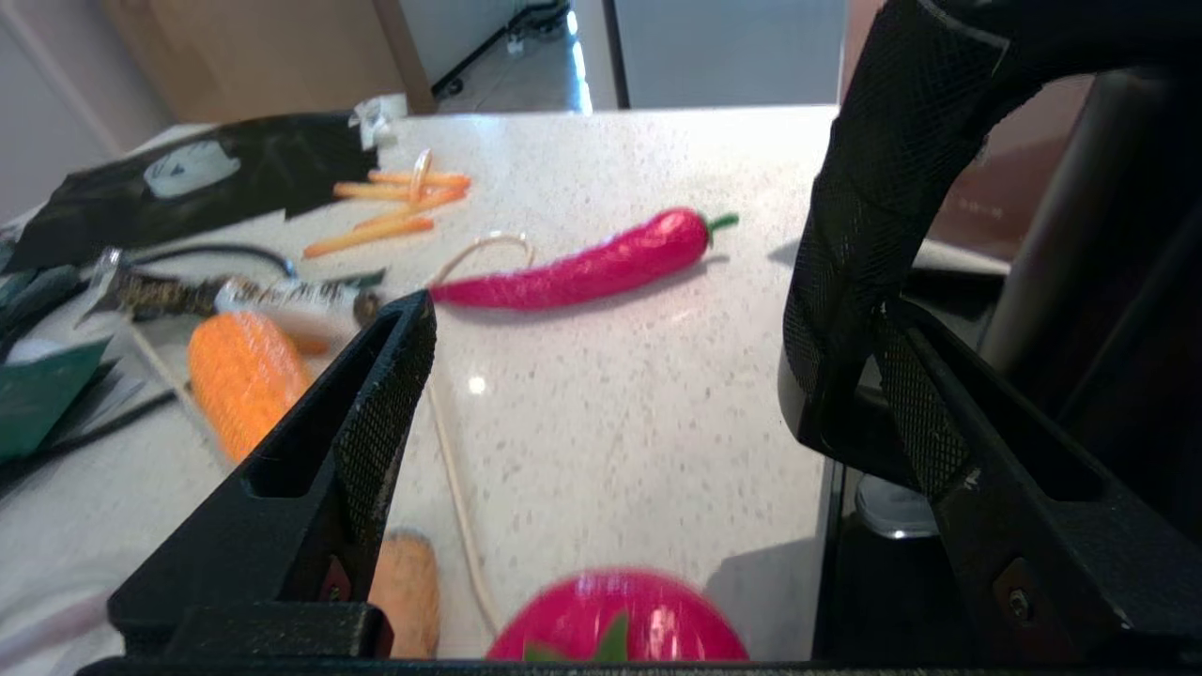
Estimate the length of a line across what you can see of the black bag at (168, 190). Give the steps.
Actual size ≈ 28.9 cm
Edge pixels: (28, 222), (361, 148)
Size in the image = √((361 − 28)² + (222 − 148)²) = 341 px
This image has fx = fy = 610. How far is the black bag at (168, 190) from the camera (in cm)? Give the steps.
Depth = focal length × actual size ÷ size in the image = 610 × 28.9 ÷ 341 = 51.7 cm
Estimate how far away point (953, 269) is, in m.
0.29
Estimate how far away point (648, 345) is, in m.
0.31
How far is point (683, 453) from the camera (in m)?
0.26
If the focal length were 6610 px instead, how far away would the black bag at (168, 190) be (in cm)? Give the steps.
Depth = focal length × actual size ÷ size in the image = 6610 × 28.9 ÷ 341 = 560.2 cm
